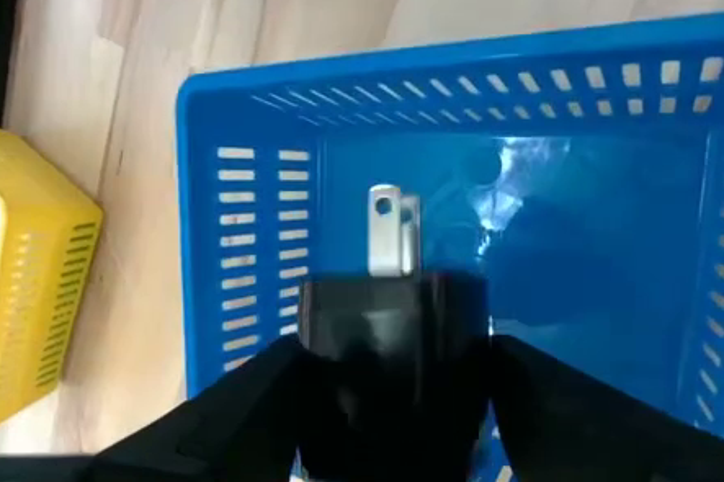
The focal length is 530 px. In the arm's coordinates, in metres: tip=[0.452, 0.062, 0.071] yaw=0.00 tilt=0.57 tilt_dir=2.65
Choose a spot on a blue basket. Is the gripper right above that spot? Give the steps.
Blue basket: pixel (512, 59)
Going straight down, the gripper lands at: (400, 360)
Error right in the picture ≈ 0.018 m
Error up in the picture ≈ 0.061 m
Picture right, in the arm's axes = (cos(yaw), sin(yaw)) = (cos(0.00), sin(0.00)) = (1.000, 0.000)
Picture up, in the arm's axes = (-sin(yaw), cos(yaw)) = (0.000, 1.000)
Move = error right × picture right + error up × picture up = 0.018 × (1.000, 0.000) + 0.061 × (0.000, 1.000) = (0.018, 0.061) m
Target = tip + move = (0.452, 0.062) + (0.018, 0.061) = (0.470, 0.123) m
Distance to move = √(0.018² + 0.061²) = 0.064 m
Lined up (within 0.02 m)? 0.064 ≥ 0.02, so no
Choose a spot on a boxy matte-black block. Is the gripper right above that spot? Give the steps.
Boxy matte-black block: pixel (394, 322)
Going straight down, the gripper lands at: (400, 360)
Error right in the picture ≈ 0.007 m
Error up in the picture ≈ 0.011 m
Picture right, in the arm's axes = (cos(yaw), sin(yaw)) = (cos(0.00), sin(0.00)) = (1.000, 0.000)
Picture up, in the arm's axes = (-sin(yaw), cos(yaw)) = (0.000, 1.000)
Move = error right × picture right + error up × picture up = 0.007 × (1.000, 0.000) + 0.011 × (0.000, 1.000) = (0.007, 0.011) m
Target = tip + move = (0.452, 0.062) + (0.007, 0.011) = (0.459, 0.073) m
Distance to move = √(0.007² + 0.011²) = 0.013 m
Lined up (within 0.02 m)? 0.013 < 0.02, so yes
